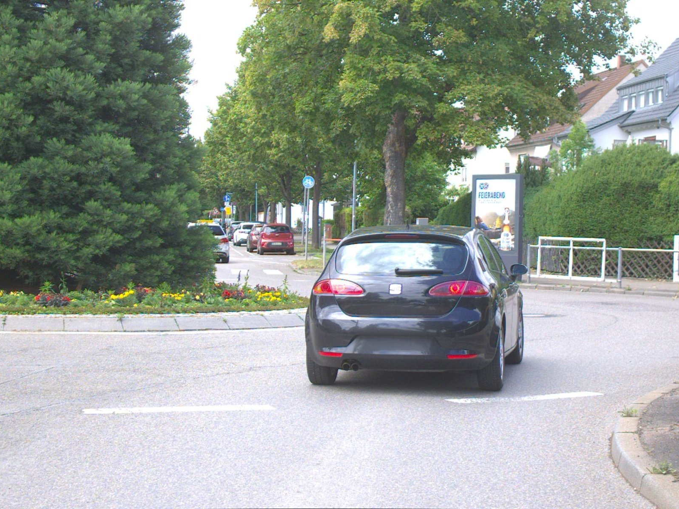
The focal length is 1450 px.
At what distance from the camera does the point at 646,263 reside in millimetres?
36255

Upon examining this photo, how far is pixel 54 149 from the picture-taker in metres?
22.5

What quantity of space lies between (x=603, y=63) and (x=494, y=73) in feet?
18.0

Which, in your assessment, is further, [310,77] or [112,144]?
[310,77]

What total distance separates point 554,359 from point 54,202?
370 inches

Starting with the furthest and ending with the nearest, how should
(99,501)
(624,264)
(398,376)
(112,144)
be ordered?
(624,264)
(112,144)
(398,376)
(99,501)

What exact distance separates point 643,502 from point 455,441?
2398mm

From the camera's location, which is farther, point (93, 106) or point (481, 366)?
point (93, 106)

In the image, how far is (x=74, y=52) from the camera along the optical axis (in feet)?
72.8

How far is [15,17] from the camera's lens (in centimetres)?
2241

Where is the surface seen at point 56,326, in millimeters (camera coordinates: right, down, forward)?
(-3711, 941, 18999)

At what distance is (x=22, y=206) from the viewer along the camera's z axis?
71.2ft

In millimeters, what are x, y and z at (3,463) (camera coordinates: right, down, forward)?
(-2096, 1295, 9039)

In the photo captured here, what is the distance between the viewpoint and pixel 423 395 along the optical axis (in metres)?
12.4

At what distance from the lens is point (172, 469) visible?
885 centimetres

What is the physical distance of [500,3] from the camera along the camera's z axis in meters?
43.1

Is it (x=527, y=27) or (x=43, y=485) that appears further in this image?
(x=527, y=27)

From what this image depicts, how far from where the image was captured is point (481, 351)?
1184 cm

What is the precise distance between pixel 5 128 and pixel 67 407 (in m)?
11.3

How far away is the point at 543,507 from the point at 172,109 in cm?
1627

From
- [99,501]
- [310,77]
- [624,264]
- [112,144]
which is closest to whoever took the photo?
[99,501]

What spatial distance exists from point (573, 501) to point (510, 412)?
3.66 m

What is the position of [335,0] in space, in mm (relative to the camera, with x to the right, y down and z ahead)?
(-129, -7462, 42911)
